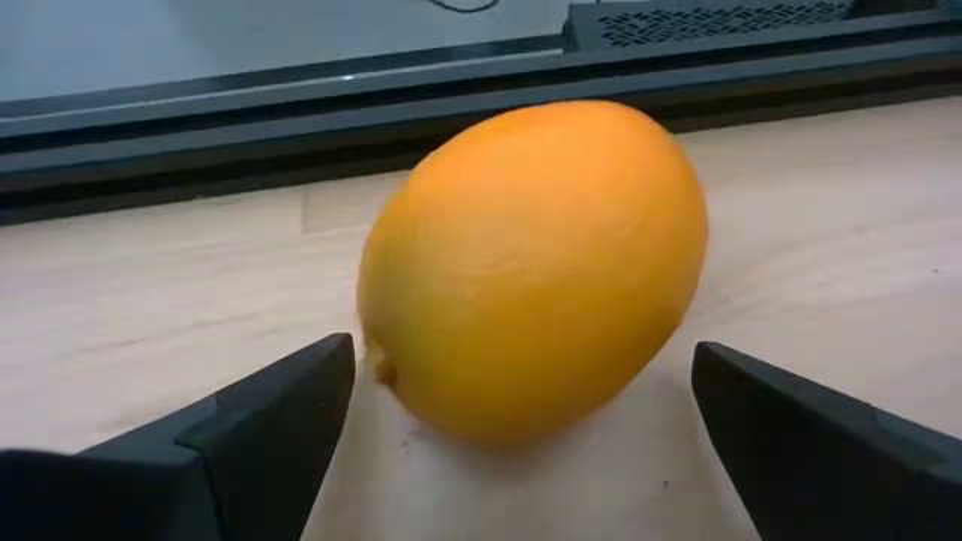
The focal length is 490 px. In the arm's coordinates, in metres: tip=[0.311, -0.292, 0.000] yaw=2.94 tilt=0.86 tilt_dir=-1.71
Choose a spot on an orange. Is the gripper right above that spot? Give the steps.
Orange: at (535, 269)
Where the gripper would land: (531, 355)
Gap right in the image ≈ 0.001 m
Gap up in the image ≈ 0.001 m
Image right, in the arm's axes = (cos(yaw), sin(yaw)) = (cos(2.94), sin(2.94)) = (-0.980, 0.200)
Image up, in the arm's axes = (-sin(yaw), cos(yaw)) = (-0.200, -0.980)
Move = gap right × image right + gap up × image up = 0.001 × (-0.980, 0.200) + 0.001 × (-0.200, -0.980) = (-0.001, -0.001) m
Target = tip + move = (0.311, -0.292) + (-0.001, -0.001) = (0.310, -0.293) m
Distance to move = √((-0.001)² + (-0.001)²) = 0.001 m
Lined up (within 0.02 m)? 0.001 < 0.02, so yes
